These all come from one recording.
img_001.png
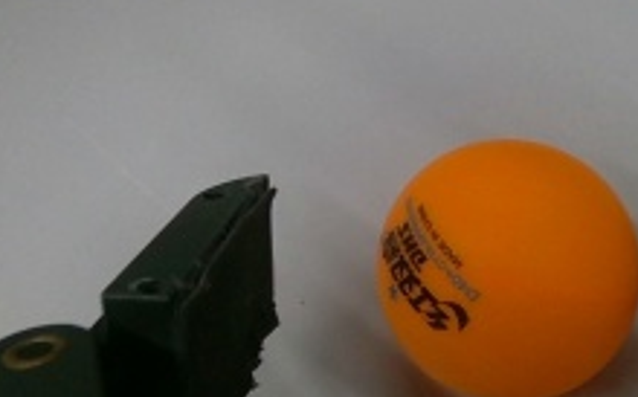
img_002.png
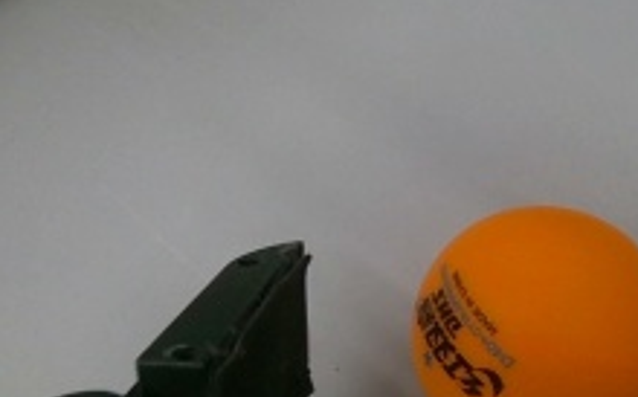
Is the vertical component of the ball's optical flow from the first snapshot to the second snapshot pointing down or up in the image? down
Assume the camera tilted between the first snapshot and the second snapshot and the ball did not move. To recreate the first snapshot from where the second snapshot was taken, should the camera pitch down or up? down
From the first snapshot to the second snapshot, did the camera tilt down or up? up
